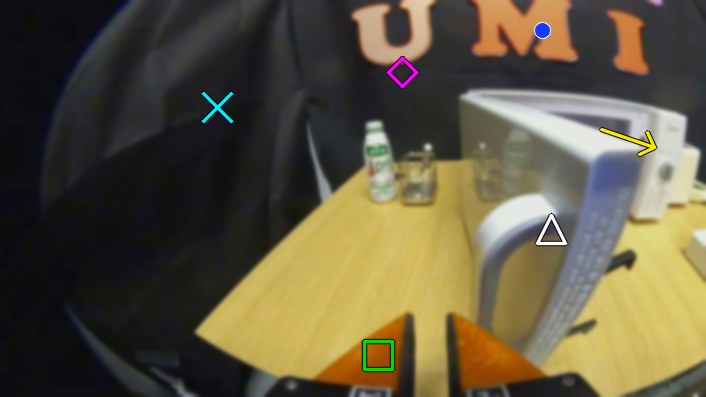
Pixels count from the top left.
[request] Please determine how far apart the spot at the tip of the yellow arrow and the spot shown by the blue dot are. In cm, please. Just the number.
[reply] 58.4
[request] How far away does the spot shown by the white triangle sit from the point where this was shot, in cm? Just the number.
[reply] 10.0
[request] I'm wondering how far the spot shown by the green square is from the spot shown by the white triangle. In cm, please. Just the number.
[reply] 10.4
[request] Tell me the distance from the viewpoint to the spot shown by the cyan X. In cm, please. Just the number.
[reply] 72.7
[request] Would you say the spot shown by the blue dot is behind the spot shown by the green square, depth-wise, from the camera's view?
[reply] yes
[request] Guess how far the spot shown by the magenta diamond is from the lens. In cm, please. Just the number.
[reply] 80.4
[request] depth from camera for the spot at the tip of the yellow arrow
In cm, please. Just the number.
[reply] 21.5
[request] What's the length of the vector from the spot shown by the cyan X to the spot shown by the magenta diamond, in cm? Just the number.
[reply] 61.2
